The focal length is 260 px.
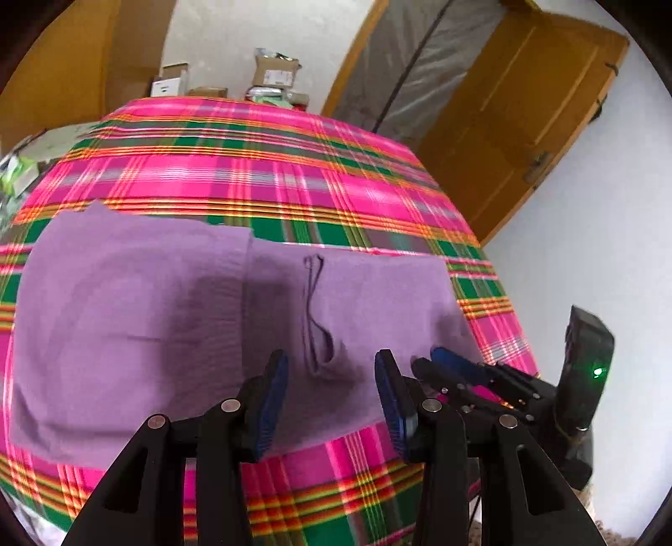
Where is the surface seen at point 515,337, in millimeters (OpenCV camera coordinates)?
(284, 75, 331)

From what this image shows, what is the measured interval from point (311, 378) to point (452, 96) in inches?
80.09

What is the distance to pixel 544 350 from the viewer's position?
877 millimetres

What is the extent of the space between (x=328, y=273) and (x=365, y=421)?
0.399 feet

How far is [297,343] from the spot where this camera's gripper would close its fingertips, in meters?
0.066

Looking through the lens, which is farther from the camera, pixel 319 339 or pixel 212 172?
pixel 212 172

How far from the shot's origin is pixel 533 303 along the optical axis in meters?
0.938

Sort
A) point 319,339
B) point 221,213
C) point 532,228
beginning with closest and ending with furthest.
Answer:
point 319,339
point 221,213
point 532,228

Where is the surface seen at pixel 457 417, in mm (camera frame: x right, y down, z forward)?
(39, 41, 69)

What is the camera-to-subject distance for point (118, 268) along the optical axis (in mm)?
147

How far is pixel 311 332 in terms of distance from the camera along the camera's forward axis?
0.197m

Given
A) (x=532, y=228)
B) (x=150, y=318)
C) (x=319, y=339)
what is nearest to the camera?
(x=150, y=318)

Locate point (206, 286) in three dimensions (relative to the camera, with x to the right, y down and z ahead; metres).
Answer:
(-0.090, -0.002, 0.166)

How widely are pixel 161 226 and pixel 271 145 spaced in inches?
11.05

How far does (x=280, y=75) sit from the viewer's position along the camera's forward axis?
0.882 m

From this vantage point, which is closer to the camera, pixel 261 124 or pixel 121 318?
pixel 121 318

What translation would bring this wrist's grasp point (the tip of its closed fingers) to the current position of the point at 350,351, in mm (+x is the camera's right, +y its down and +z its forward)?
(12, 14, 69)

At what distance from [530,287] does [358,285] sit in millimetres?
1138

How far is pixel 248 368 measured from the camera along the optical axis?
0.532 feet

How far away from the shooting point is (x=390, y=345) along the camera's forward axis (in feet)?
0.712

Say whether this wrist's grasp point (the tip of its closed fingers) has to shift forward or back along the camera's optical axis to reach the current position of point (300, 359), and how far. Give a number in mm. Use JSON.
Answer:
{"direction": "forward", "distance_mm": 54}

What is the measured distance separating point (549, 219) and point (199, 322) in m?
1.248

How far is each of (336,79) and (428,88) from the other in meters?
0.752

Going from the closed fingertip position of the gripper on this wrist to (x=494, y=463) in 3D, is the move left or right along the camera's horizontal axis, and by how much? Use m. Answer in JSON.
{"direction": "right", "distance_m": 0.048}

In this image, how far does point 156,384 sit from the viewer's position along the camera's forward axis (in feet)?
0.398

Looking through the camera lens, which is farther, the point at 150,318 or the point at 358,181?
the point at 358,181

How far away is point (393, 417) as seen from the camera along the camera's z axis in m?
0.081
